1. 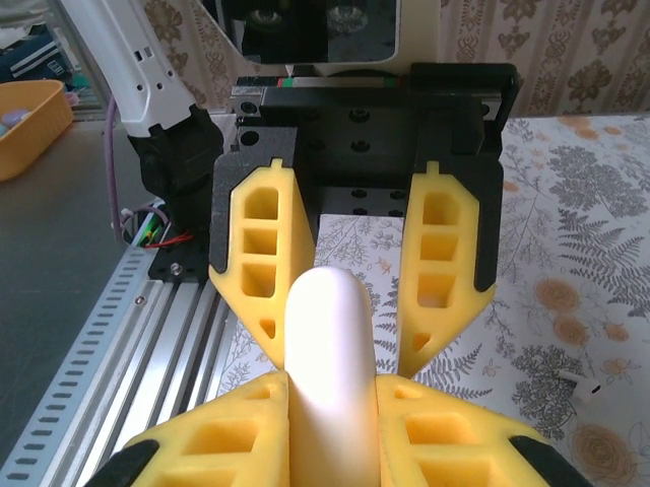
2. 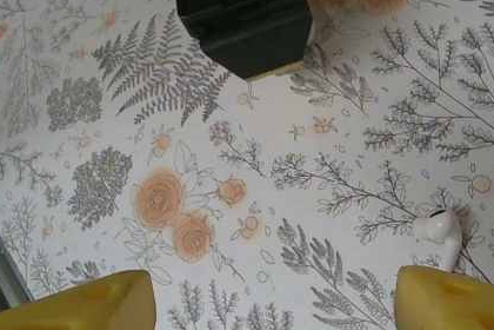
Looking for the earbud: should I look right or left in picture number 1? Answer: Right
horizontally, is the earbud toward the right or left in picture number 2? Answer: Right
